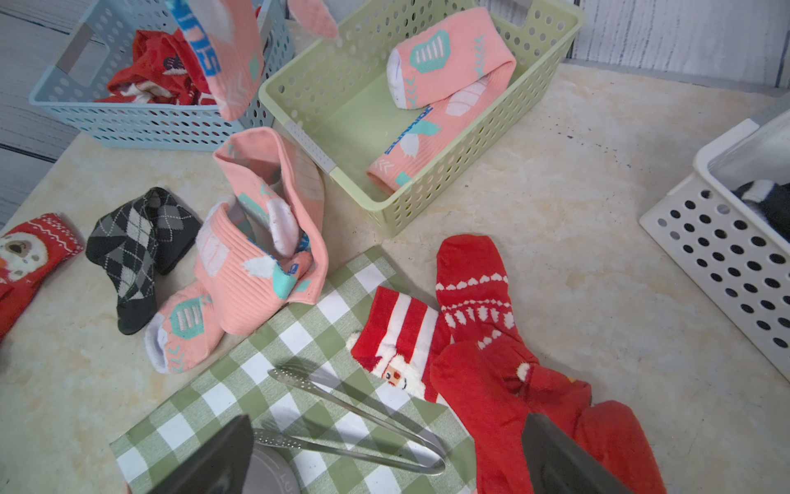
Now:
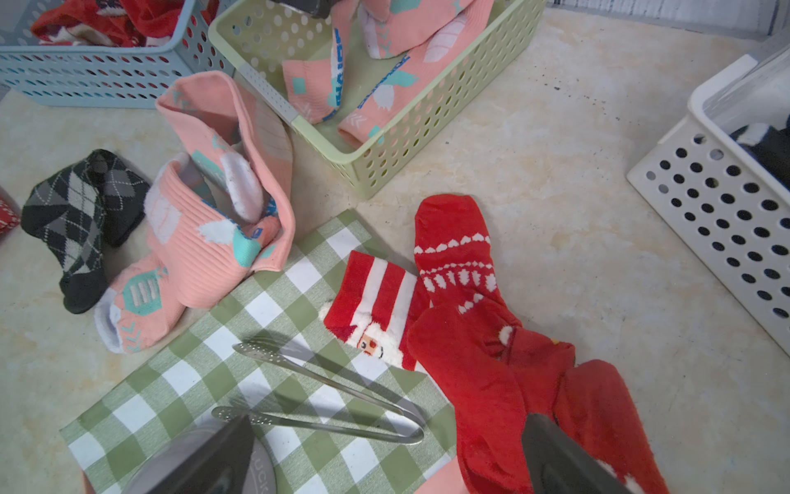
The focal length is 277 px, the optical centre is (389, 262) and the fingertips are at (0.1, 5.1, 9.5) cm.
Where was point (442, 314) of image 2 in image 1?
[463, 350]
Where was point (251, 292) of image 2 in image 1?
[285, 321]
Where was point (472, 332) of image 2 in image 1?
[491, 368]
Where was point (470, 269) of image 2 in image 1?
[489, 306]
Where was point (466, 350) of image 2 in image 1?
[486, 386]
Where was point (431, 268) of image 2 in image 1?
[452, 304]
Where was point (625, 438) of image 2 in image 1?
[641, 481]
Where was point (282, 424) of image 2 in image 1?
[309, 448]
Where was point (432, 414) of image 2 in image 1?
[453, 446]
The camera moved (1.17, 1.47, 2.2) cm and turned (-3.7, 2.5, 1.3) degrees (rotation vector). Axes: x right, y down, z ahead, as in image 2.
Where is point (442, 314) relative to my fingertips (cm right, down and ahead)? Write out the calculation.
In image 1: (463, 350)
Lens distortion: small, but non-square pixels can throw off triangulation
Depth by eye ≈ 21.1 cm
Right of the camera ≈ 4.0 cm
Down from the camera ≈ 3.7 cm
Offset = (right, down, depth) - fingertips = (4.0, 3.7, 21.1) - (0.1, 5.1, 9.5) = (3.9, -1.4, 11.6) cm
If I closed now, would that point be between the fingertips? no
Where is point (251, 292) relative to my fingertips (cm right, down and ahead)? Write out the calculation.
In image 1: (285, 321)
Lens distortion: small
Corrected for the turn = (285, 321) rotated by (3.7, -2.5, -1.3) degrees = (273, 306)
Shift in x = 273 - 251 = 22 px
Pixels from centre = 273 - 389 = -116 px
Depth = (focal length × move right - pixels from centre × move ahead) / shift = (277 × 1.17 - (-116) × 2.2) / 22 = (324.09 - (-255.2)) / 22 = 579.29 / 22 = 26.3 cm
Right of the camera ≈ -13.2 cm
Down from the camera ≈ 2.6 cm
Offset = (right, down, depth) - fingertips = (-13.2, 2.6, 26.3) - (0.1, 5.1, 9.5) = (-13.3, -2.5, 16.8) cm
If I closed now, would that point be between the fingertips? no
